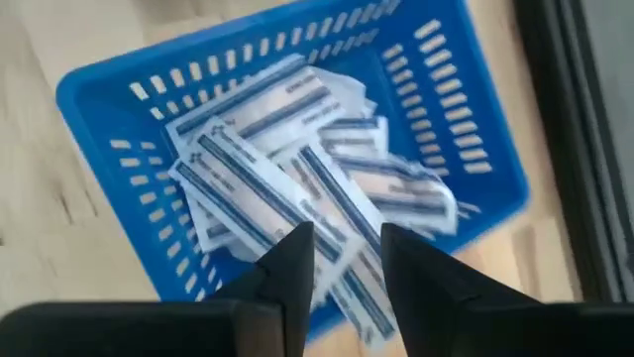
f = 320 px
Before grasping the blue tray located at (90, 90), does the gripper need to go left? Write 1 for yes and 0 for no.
1
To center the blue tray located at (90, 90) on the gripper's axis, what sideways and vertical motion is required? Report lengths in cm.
Left 8.2 cm, up 4.6 cm
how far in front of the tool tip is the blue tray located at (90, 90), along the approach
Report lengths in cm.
Approx. 0.7 cm
